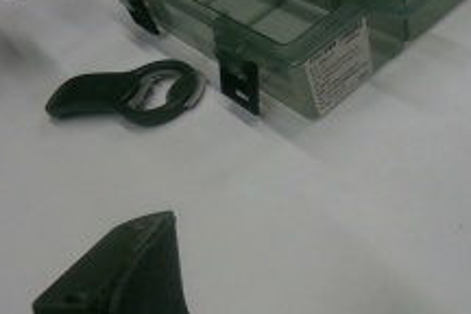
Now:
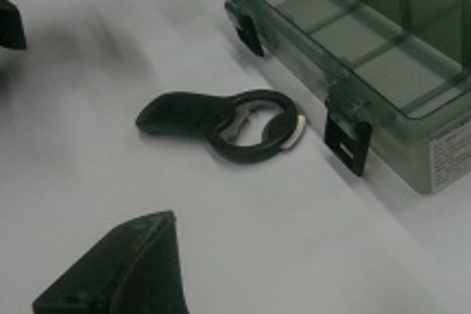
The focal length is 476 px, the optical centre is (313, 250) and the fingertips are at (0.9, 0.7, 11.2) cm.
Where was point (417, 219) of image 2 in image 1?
[310, 140]
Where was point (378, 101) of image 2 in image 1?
[256, 38]
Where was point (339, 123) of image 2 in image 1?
[229, 68]
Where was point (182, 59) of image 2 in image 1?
[82, 50]
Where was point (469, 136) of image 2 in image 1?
[340, 59]
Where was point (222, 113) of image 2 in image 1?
[127, 84]
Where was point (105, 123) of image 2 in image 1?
[15, 116]
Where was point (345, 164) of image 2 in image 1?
[243, 108]
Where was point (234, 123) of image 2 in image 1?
[139, 92]
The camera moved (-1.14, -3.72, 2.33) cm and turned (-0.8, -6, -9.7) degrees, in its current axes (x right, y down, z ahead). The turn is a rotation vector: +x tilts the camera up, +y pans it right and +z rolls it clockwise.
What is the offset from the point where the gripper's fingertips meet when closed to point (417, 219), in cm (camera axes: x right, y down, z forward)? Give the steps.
Same point in image 1: (310, 140)
Lens distortion: small
Corrected for the turn = (310, 140) rotated by (0.8, 6, 9.7) degrees = (379, 138)
Parallax in y = 138 − 219 = -81 px
Pixels from centre = 138 − 250 = -112 px
Depth = (focal length × move down − pixels from centre × move ahead) ÷ parallax = (476 × (-3.72) − (-112) × 2.33) ÷ (-81) = (-1770.72 − (-260.96)) ÷ (-81) = -1509.76 ÷ (-81) = 18.6 cm
Right of the camera = (x − centre x) × depth ÷ focal length = (417 − 313) × 18.6 ÷ 476 = 4.1 cm
Down from the camera = (y − centre y) × depth ÷ focal length = (219 − 250) × 18.6 ÷ 476 = -1.2 cm
From the fingertips = (right, down, depth) − fingertips = (4.1, -1.2, 18.6) − (0.9, 0.7, 11.2) = (3.2, -1.9, 7.4) cm
If I closed now, would that point be between the fingertips? no
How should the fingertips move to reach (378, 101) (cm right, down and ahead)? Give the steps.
Same point in image 1: (256, 38)
Lens distortion: small
Corrected for the turn = (256, 38) rotated by (0.8, 6, 9.7) degrees = (343, 28)
Parallax in y = 28 − 101 = -73 px
Pixels from centre = 28 − 250 = -222 px
Depth = (focal length × move down − pixels from centre × move ahead) ÷ parallax = (476 × (-3.72) − (-222) × 2.33) ÷ (-73) = (-1770.72 − (-517.26)) ÷ (-73) = -1253.46 ÷ (-73) = 17.2 cm
Right of the camera = (x − centre x) × depth ÷ focal length = (378 − 313) × 17.2 ÷ 476 = 2.3 cm
Down from the camera = (y − centre y) × depth ÷ focal length = (101 − 250) × 17.2 ÷ 476 = -5.4 cm
From the fingertips = (right, down, depth) − fingertips = (2.3, -5.4, 17.2) − (0.9, 0.7, 11.2) = (1.4, -6.1, 6.0) cm
If I closed now, would that point be between the fingertips? no
